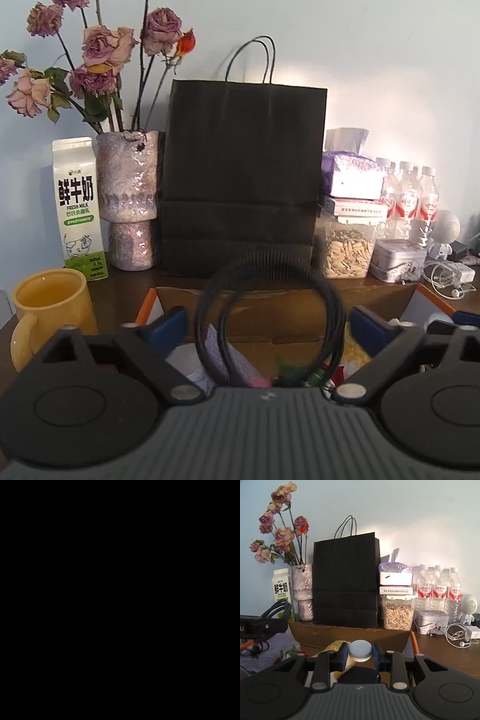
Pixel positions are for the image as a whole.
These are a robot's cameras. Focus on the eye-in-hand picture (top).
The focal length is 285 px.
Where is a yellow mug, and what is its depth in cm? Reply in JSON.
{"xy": [51, 313], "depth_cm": 20.6}
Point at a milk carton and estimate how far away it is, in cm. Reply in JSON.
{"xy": [79, 206], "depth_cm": 36.2}
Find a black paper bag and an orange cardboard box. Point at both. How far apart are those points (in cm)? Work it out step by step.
Black paper bag: pixel (243, 176), depth ~ 43.8 cm
Orange cardboard box: pixel (282, 315), depth ~ 31.3 cm
Offset in the image plane ~ 19.1 cm
Depth offset = 43.8 - 31.3 = 12.5 cm
Straight-line distance = sqrt(offset in the image plane**2 + depth offset**2) = sqrt(19.1**2 + 12.5**2) = 22.8 cm
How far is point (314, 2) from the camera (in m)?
0.434
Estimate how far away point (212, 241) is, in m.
0.462
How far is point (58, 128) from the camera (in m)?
0.452
